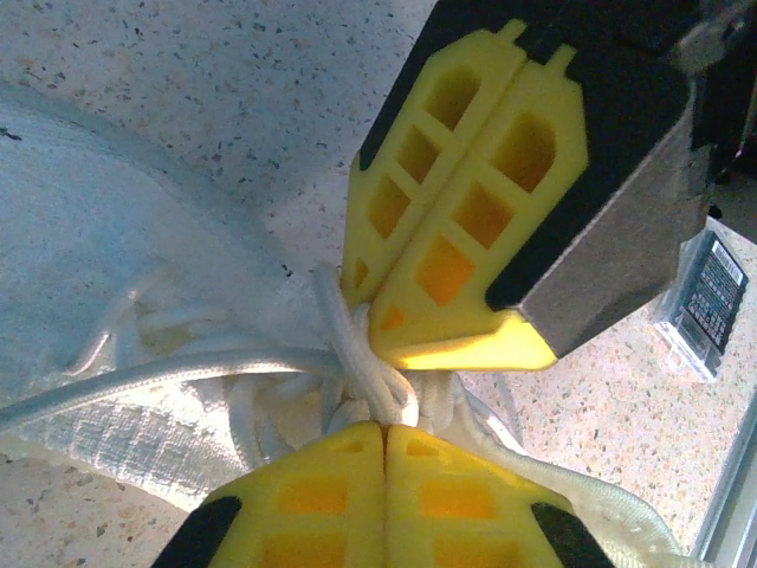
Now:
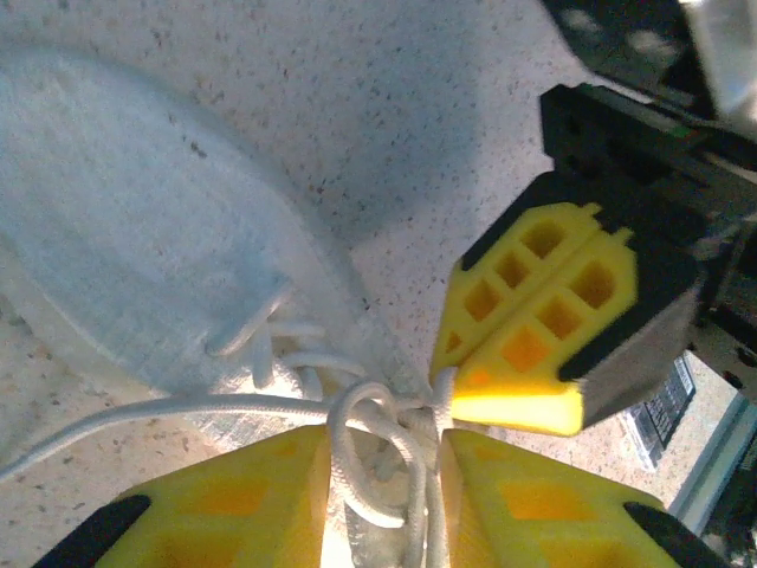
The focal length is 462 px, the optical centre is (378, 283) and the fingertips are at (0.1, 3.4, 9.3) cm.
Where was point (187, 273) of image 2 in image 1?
[40, 285]
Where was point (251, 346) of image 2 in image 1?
[111, 349]
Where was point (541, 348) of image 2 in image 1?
[463, 265]
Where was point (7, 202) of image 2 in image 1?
out of view
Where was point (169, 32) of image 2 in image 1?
out of view
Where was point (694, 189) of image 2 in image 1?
out of view
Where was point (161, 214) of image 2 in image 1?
out of view
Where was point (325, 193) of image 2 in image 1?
[225, 159]
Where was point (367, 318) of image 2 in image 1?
[291, 286]
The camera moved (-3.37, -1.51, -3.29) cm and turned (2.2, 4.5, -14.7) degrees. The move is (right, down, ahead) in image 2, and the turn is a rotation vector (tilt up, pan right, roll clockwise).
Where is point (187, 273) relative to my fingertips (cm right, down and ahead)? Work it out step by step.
Match in image 1: (40, 285)
Lens distortion: small
Without the rotation = (40, 285) rotated by (-2.2, -4.5, 14.7) degrees = (-9, 207)
Disparity in x = -9 - 187 = -196 px
Pixels from centre = -9 - 378 = -387 px
Depth = (focal length * move right - pixels from centre * move ahead) / disparity = (462 * (-3.37) - (-387) * (-3.29)) / (-196) = (-1556.94 - 1273.23) / (-196) = -2830.17 / (-196) = 14.4 cm
Right of the camera = (x - centre x) * depth / focal length = (187 - 378) * 14.4 / 462 = -6.0 cm
Down from the camera = (y - centre y) * depth / focal length = (273 - 283) * 14.4 / 462 = -0.3 cm
Offset = (right, down, depth) - fingertips = (-6.0, -0.3, 14.4) - (0.1, 3.4, 9.3) = (-6.1, -3.7, 5.1) cm
Would closing now pinch that exact spot? no
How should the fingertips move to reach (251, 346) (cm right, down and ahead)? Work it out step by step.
Match in image 1: (111, 349)
Lens distortion: small
Without the rotation = (111, 349) rotated by (-2.2, -4.5, 14.7) degrees = (48, 292)
Disparity in x = 48 - 251 = -203 px
Pixels from centre = 48 - 378 = -330 px
Depth = (focal length * move right - pixels from centre * move ahead) / disparity = (462 * (-3.37) - (-330) * (-3.29)) / (-203) = (-1556.94 - 1085.7) / (-203) = -2642.64 / (-203) = 13.0 cm
Right of the camera = (x - centre x) * depth / focal length = (251 - 378) * 13.0 / 462 = -3.6 cm
Down from the camera = (y - centre y) * depth / focal length = (346 - 283) * 13.0 / 462 = 1.8 cm
Offset = (right, down, depth) - fingertips = (-3.6, 1.8, 13.0) - (0.1, 3.4, 9.3) = (-3.7, -1.6, 3.7) cm
Would closing now pinch that exact spot? no
